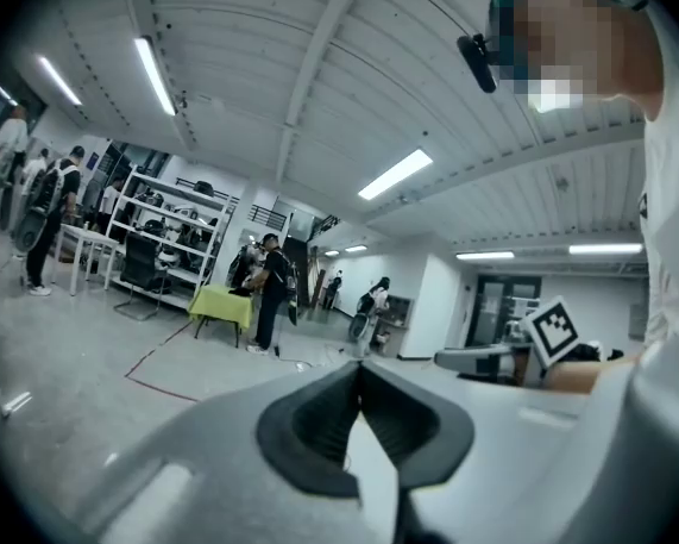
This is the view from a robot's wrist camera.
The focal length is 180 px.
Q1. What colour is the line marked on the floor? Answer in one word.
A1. Red

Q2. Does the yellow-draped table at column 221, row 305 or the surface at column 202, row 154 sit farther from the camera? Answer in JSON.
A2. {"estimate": "surface at column 202, row 154"}

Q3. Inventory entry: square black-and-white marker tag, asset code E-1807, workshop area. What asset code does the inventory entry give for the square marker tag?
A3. The marker tag's asset code is E-1807.

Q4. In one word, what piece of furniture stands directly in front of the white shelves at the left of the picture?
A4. Chair

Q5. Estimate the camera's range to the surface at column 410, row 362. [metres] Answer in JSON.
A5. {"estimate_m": 3.53}

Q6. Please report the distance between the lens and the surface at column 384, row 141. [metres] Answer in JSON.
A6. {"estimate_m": 2.10}

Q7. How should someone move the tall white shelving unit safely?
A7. Unload it first, then lift with two people

